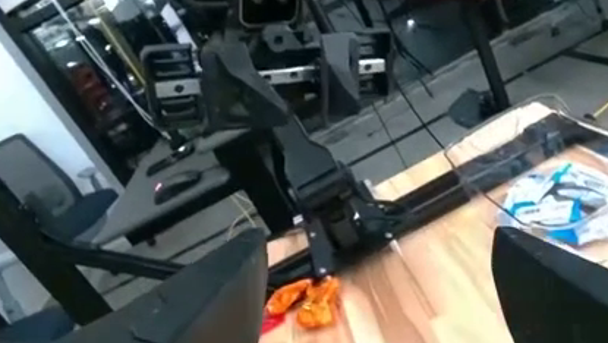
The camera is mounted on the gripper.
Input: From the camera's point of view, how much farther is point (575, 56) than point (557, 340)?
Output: 111.7 inches
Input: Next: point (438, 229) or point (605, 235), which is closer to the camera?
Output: point (605, 235)
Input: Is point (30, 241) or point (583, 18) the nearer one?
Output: point (30, 241)
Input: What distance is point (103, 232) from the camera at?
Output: 47.6 inches
